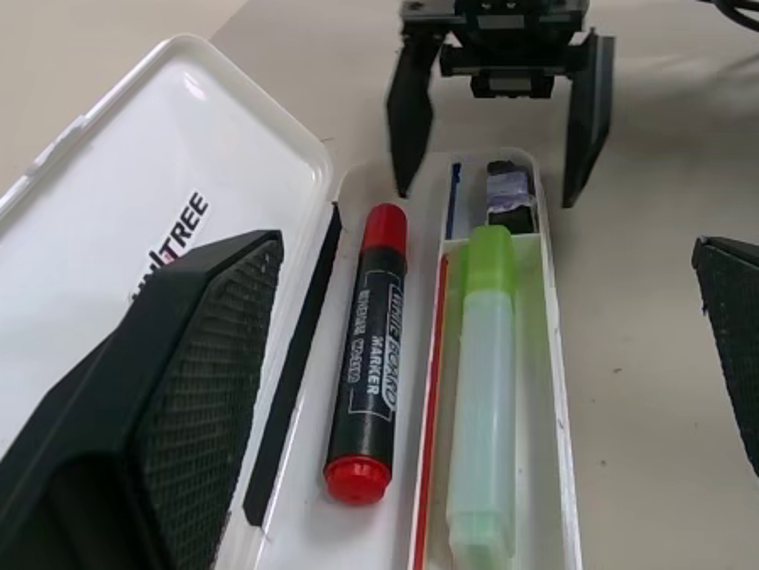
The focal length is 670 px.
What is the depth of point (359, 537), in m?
0.18
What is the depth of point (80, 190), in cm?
19.2
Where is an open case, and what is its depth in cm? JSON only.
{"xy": [60, 291], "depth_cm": 17.4}
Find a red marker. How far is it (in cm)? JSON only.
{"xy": [365, 349], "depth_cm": 21.3}
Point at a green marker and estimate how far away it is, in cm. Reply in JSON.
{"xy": [484, 393], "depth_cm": 19.4}
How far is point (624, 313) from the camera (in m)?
0.23
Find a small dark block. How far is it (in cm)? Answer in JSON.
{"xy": [506, 195], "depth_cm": 27.4}
